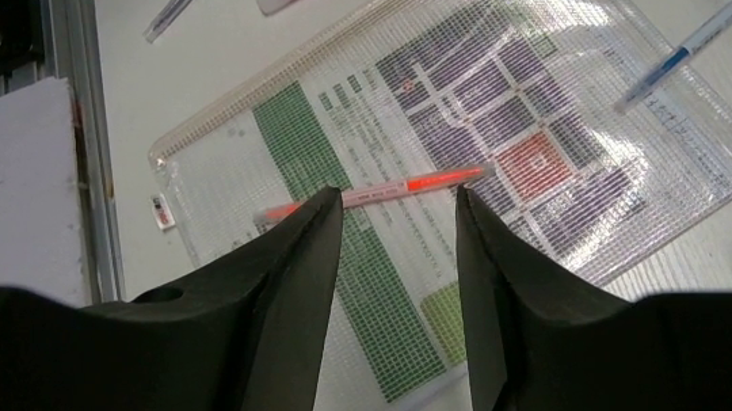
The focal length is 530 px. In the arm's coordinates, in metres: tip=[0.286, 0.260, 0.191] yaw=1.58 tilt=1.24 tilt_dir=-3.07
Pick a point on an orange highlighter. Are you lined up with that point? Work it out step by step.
Orange highlighter: at (439, 181)
Where the gripper would land if lowered vertically: (459, 270)
Error right in the image: about -0.010 m
Error up in the image: about 0.052 m
Image right, in the arm's axes = (cos(yaw), sin(yaw)) = (cos(1.58), sin(1.58)) = (-0.009, 1.000)
Image up, in the arm's axes = (-sin(yaw), cos(yaw)) = (-1.000, -0.009)
Move = error right * image right + error up * image up = -0.010 * (-0.009, 1.000) + 0.052 * (-1.000, -0.009) = (-0.052, -0.010) m
Target = tip + move = (0.286, 0.260) + (-0.052, -0.010) = (0.234, 0.250) m
Length of the move = sqrt((-0.052)^2 + (-0.010)^2) = 0.053 m
Lined up (within 0.02 m)? 0.053 >= 0.02, so no
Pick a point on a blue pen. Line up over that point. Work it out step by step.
Blue pen: at (728, 15)
Where the gripper would land if lowered vertically: (459, 270)
Error right in the image: about 0.168 m
Error up in the image: about 0.146 m
Image right, in the arm's axes = (cos(yaw), sin(yaw)) = (cos(1.58), sin(1.58)) = (-0.009, 1.000)
Image up, in the arm's axes = (-sin(yaw), cos(yaw)) = (-1.000, -0.009)
Move = error right * image right + error up * image up = 0.168 * (-0.009, 1.000) + 0.146 * (-1.000, -0.009) = (-0.148, 0.167) m
Target = tip + move = (0.286, 0.260) + (-0.148, 0.167) = (0.138, 0.427) m
Length of the move = sqrt((-0.148)^2 + 0.167^2) = 0.223 m
Lined up to begin with (within 0.02 m)? 0.223 >= 0.02, so no
